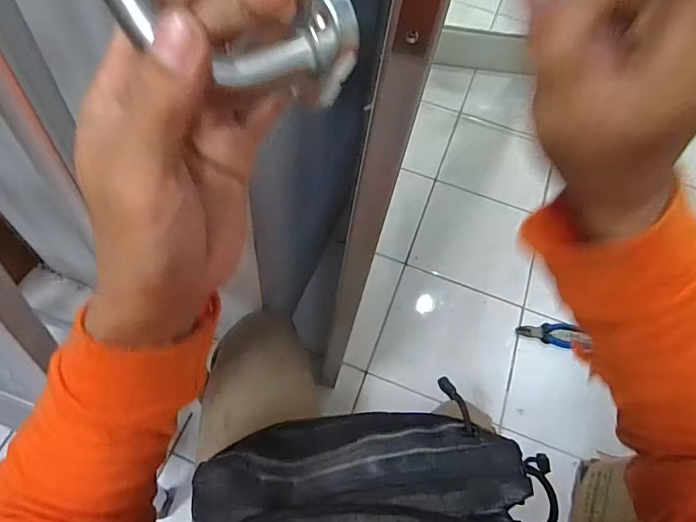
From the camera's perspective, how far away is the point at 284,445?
0.350 metres

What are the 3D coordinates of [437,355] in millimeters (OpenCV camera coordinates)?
(200, 214, 1041)

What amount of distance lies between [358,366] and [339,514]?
0.711 m

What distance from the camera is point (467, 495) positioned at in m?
0.320

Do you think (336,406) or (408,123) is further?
(336,406)

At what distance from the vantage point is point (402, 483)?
313mm

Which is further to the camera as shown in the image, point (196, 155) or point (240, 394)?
point (240, 394)

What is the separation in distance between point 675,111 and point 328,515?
11.04 inches

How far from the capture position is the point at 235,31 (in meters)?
0.193

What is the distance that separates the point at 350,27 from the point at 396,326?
92.4 cm

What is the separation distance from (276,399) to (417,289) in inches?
21.34

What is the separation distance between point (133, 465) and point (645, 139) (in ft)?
1.058

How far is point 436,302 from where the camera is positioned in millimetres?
1093

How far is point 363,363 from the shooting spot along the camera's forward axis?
39.60 inches

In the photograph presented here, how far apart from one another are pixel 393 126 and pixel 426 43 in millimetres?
70

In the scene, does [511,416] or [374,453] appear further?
[511,416]

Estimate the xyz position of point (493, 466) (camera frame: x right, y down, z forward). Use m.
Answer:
(0.104, 0.149, 0.334)

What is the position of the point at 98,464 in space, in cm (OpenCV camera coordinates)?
(-14.9, 12.1, 26.6)

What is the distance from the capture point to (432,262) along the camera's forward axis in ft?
3.784

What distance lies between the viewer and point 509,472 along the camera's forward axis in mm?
333

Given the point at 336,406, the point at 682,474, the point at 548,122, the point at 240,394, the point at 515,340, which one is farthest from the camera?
the point at 515,340

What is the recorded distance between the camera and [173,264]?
7.30 inches

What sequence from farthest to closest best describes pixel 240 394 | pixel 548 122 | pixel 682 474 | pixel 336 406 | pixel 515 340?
pixel 515 340 > pixel 336 406 > pixel 240 394 > pixel 682 474 > pixel 548 122
